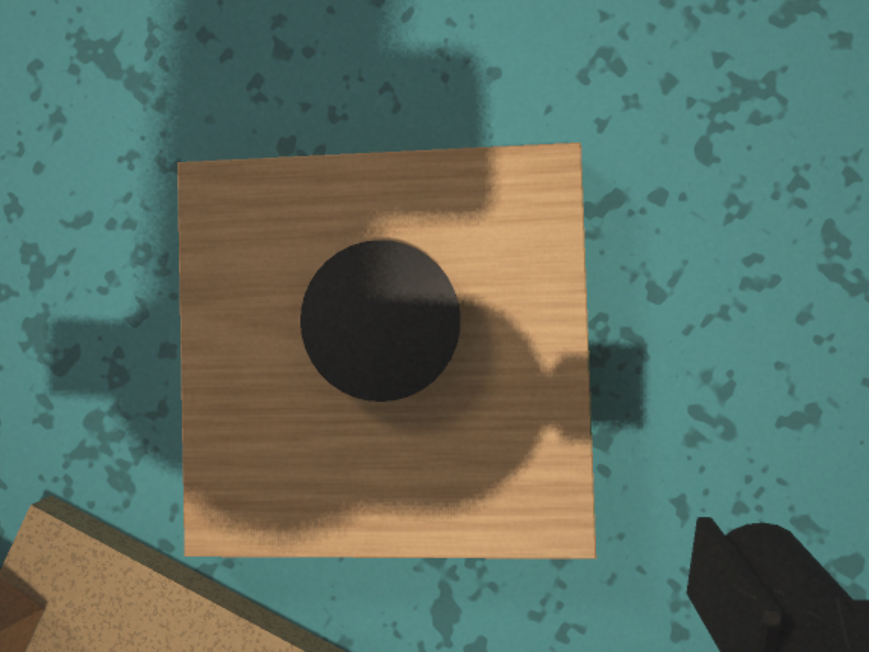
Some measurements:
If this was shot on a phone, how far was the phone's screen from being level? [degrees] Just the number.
3
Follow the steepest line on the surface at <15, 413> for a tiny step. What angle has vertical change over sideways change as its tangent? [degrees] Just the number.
0
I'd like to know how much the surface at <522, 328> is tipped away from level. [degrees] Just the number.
0
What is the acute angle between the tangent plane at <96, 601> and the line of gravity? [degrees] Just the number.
90
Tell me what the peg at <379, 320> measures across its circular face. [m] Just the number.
0.040
